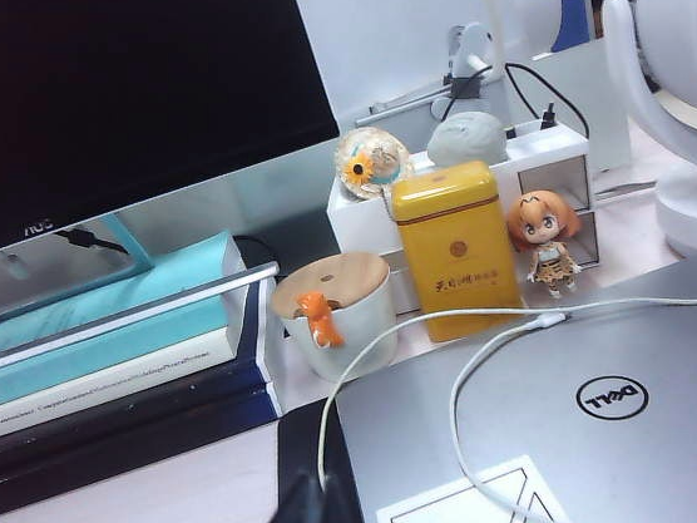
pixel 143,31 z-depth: 46.3 centimetres
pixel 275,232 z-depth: 71.0 centimetres
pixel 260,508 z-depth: 39.1 centimetres
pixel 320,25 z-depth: 71.0 centimetres
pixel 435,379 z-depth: 41.8 centimetres
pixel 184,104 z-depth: 48.5 centimetres
